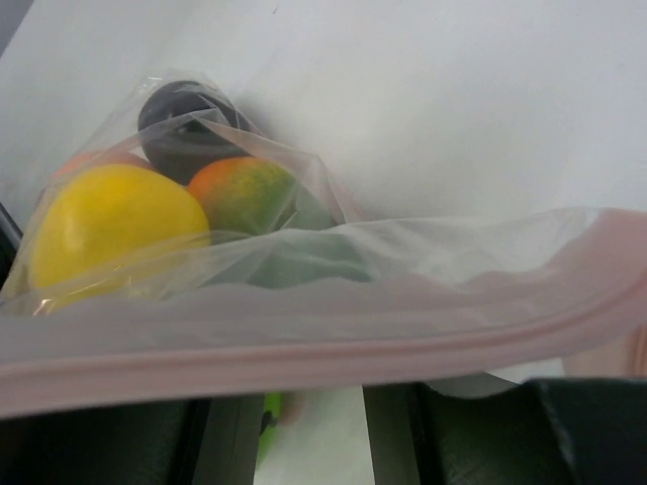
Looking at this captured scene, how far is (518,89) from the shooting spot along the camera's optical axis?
0.657 feet

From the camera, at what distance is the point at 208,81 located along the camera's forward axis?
0.971 feet

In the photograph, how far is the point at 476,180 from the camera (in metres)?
0.20

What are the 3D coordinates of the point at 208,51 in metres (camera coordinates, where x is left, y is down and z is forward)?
(0.089, -0.152, 0.306)

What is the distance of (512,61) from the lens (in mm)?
205

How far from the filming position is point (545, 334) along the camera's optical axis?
15.9 centimetres

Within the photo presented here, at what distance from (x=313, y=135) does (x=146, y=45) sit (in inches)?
8.11

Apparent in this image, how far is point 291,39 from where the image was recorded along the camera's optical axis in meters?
0.27

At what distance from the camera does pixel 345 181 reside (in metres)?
0.23

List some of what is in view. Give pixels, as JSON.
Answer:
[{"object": "yellow fruit", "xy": [111, 222]}, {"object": "dark purple fruit", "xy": [187, 126]}, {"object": "orange-green mango", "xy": [243, 191]}, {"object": "pink zip strip", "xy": [304, 348]}, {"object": "zip-top bag", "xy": [335, 293]}]

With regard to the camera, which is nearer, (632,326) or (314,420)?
(632,326)

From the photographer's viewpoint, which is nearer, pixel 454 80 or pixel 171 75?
pixel 454 80

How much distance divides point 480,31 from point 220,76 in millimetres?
181

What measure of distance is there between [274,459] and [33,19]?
528 mm

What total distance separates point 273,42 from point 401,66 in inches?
4.02

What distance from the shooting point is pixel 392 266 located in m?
0.20

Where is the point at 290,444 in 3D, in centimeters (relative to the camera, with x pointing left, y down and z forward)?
(1.7, 10.5, 20.9)

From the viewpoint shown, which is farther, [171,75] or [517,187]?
[171,75]
